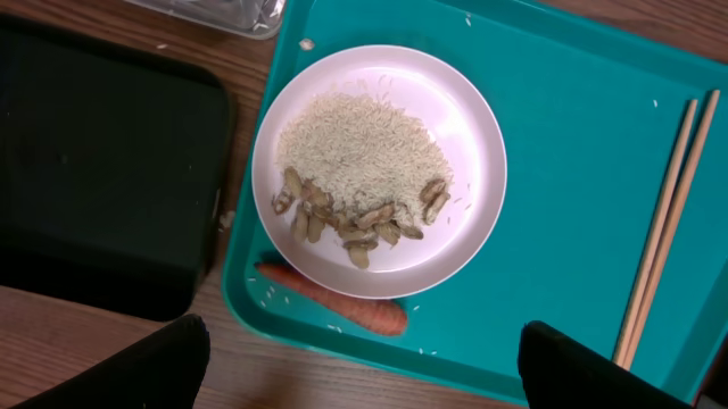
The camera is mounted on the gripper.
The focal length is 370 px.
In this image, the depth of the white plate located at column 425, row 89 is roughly 27.3 cm.
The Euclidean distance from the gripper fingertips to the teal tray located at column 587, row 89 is 27.9 cm.
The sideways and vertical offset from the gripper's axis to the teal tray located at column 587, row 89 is 16.9 cm to the right and 2.9 cm up.
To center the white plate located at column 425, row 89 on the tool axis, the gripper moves 4.5 cm to the right and 2.9 cm up.
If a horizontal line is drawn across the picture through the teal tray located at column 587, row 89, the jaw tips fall below it.
